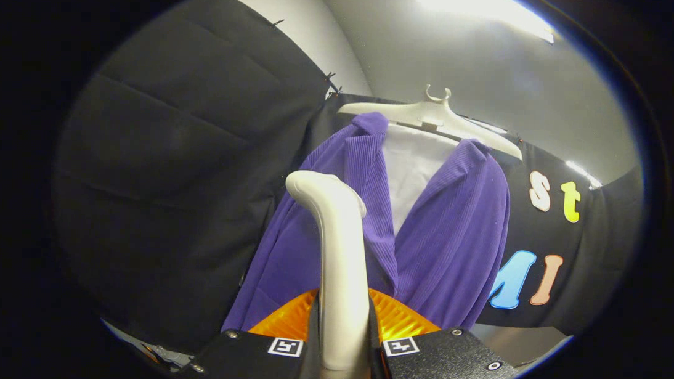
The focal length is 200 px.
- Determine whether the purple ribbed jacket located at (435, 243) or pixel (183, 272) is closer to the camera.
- the purple ribbed jacket located at (435, 243)
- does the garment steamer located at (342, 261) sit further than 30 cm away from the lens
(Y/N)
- N
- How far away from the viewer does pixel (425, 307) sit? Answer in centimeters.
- 19.7 cm
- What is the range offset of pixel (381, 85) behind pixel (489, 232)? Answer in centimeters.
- 260.6 cm
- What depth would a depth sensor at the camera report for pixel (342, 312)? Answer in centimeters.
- 9.1 cm
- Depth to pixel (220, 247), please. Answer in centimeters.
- 70.1 cm
